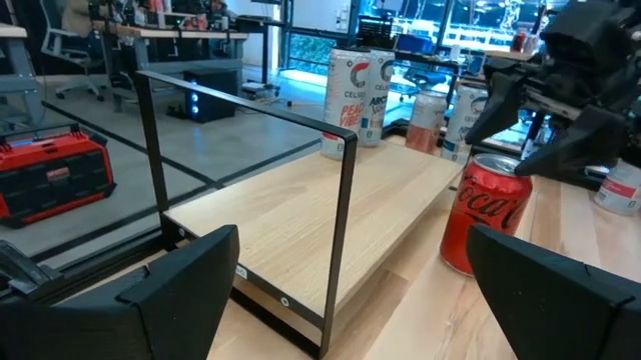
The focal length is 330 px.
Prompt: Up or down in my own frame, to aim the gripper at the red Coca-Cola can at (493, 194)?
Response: down

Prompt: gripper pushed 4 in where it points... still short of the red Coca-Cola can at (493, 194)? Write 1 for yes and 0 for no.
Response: 1

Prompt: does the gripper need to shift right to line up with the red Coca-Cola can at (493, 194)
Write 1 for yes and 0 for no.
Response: 1

